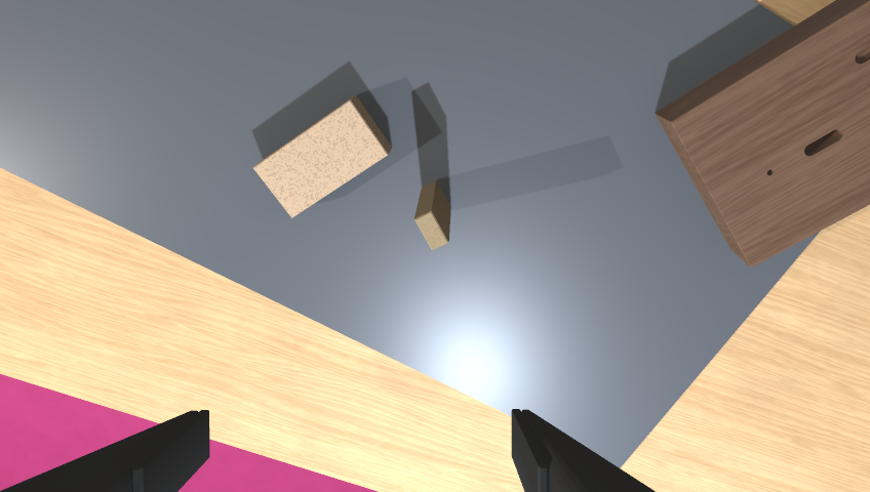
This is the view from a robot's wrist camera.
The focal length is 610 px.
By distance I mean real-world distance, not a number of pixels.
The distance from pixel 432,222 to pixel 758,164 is 23 cm.
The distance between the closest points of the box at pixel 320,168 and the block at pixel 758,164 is 19 cm.
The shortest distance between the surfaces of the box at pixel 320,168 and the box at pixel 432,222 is 4 cm.
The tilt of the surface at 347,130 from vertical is 90 degrees.
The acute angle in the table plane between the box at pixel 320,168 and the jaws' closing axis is 34 degrees.
